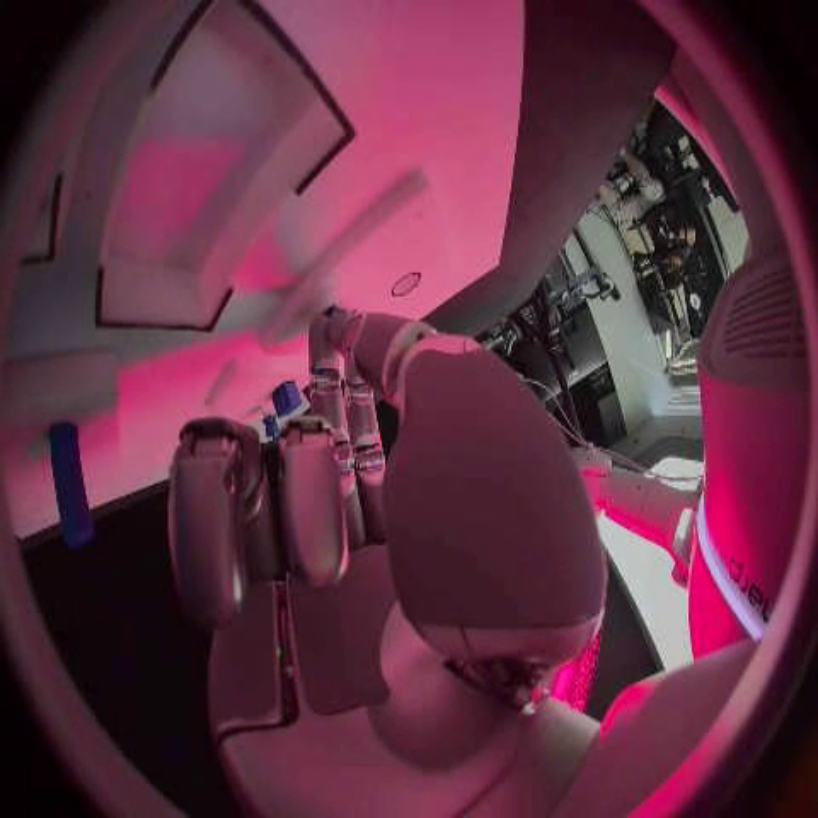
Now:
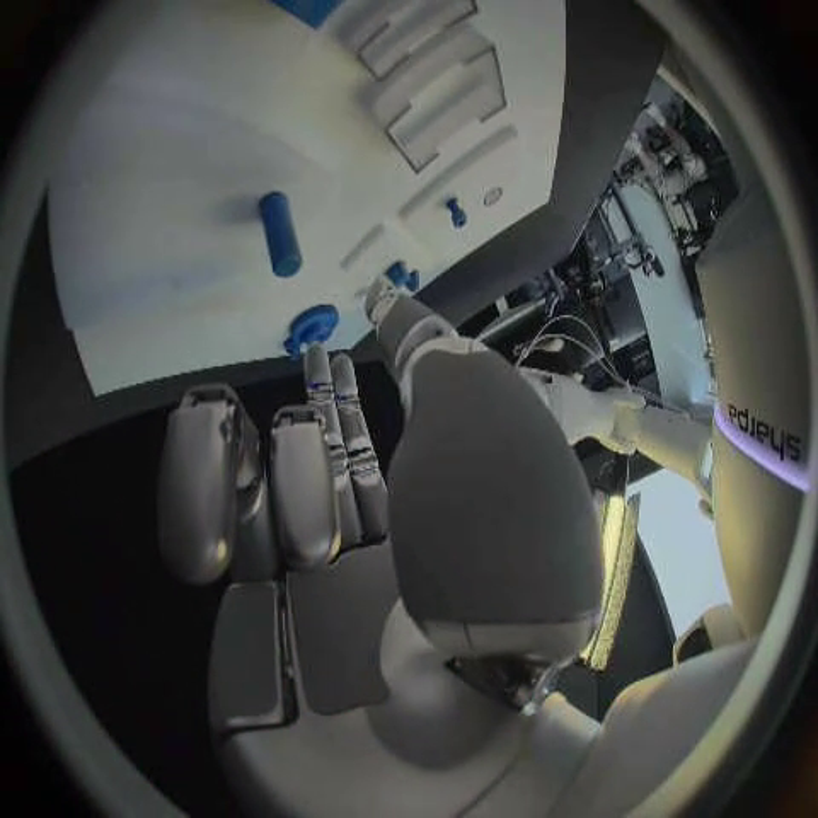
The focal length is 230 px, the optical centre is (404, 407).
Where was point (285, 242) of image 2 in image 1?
[73, 507]
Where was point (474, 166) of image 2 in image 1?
[355, 257]
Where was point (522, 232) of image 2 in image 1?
[465, 301]
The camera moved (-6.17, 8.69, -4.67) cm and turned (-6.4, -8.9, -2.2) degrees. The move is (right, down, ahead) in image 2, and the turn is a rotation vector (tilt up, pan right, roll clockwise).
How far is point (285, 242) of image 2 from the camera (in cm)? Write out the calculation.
In image 1: (73, 507)
Lens distortion: too large to triangulate
Depth by eye ≈ 9.4 cm
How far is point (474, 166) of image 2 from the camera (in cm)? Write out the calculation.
In image 1: (355, 257)
Lens distortion: too large to triangulate
Depth by eye ≈ 13.9 cm
